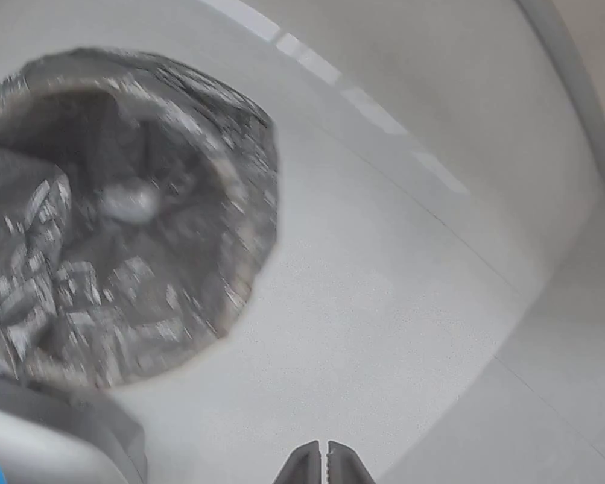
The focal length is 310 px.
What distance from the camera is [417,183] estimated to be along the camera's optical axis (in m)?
0.522

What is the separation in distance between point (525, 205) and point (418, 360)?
1.483ft

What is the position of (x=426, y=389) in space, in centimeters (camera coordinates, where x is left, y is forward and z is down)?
(-34.2, 75.9, 39.8)

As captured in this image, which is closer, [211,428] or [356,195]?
[356,195]

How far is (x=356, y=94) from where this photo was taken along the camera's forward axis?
438 mm

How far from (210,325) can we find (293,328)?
1.147 feet

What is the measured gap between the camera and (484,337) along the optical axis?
0.761 meters

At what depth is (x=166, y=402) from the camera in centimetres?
52.5

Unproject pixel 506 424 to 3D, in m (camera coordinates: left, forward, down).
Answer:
(-0.583, 0.688, 0.502)

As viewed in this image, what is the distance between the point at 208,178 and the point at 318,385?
558 mm

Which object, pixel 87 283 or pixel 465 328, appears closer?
pixel 87 283

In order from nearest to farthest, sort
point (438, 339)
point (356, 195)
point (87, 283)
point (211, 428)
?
point (87, 283), point (356, 195), point (211, 428), point (438, 339)

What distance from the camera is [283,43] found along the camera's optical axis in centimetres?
38.6

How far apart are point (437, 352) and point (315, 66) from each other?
2.245 ft

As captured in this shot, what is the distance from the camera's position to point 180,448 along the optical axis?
0.574m

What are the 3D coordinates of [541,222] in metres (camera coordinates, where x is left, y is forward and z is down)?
(-0.600, 0.667, -0.065)

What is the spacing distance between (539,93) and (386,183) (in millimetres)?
419

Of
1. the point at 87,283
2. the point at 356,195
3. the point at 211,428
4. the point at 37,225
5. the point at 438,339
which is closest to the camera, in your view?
the point at 37,225

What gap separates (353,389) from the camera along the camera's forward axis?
664 mm

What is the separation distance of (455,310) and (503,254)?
0.589 ft

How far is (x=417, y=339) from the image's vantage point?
2.194ft

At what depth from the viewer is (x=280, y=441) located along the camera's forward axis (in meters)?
0.659

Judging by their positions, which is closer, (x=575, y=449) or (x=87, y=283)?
(x=87, y=283)
